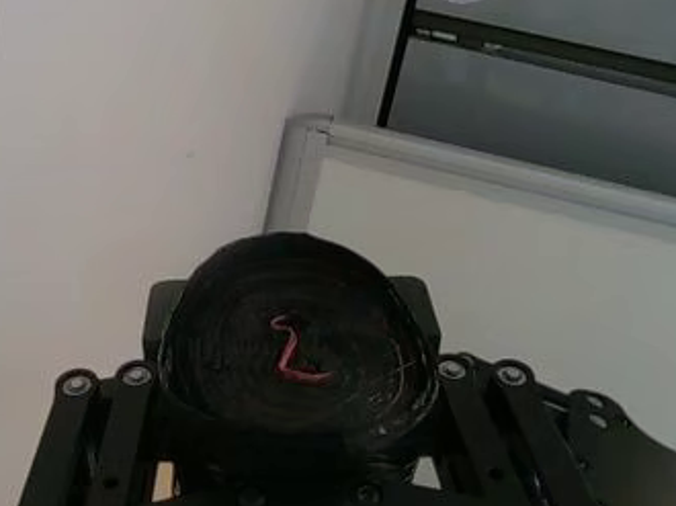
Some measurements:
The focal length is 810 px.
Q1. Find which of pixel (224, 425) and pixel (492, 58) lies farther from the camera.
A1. pixel (492, 58)

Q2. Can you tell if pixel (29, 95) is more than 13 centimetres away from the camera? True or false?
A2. true

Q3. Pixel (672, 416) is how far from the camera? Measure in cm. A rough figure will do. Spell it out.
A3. sixty-nine centimetres

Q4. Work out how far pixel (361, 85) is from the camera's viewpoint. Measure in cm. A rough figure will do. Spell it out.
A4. eighty-nine centimetres

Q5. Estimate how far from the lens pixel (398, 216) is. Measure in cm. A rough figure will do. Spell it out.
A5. sixty-six centimetres

